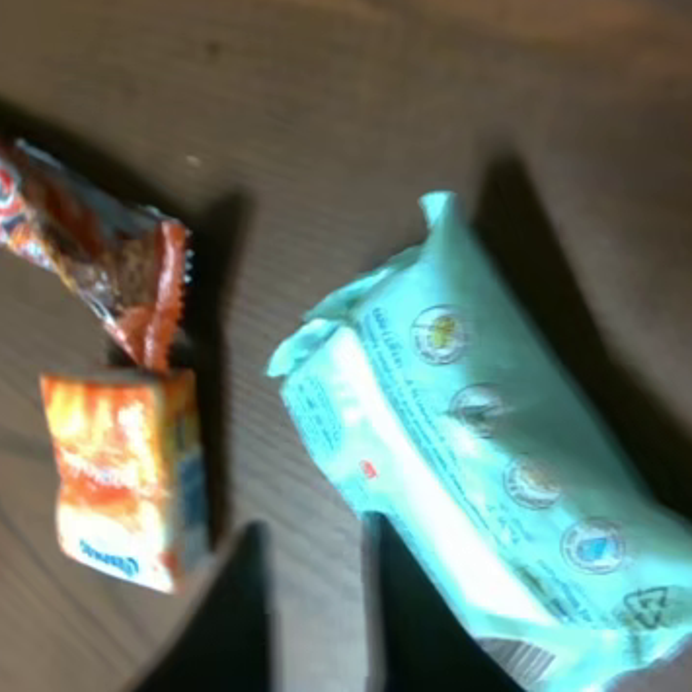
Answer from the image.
Input: How much more must the gripper move forward for its fingers to be level with the packet near x=121, y=418 (cm)? A rough figure will do. Use a full sentence.
Output: The axial distance from the jaws to the packet near x=121, y=418 is 10 cm.
Input: From the jaws, how far left or right is the packet near x=121, y=418 (cm)? A rough figure will do. Use a full sentence.
Output: To line the gripper up with the packet near x=121, y=418, it needs to move 6 cm left.
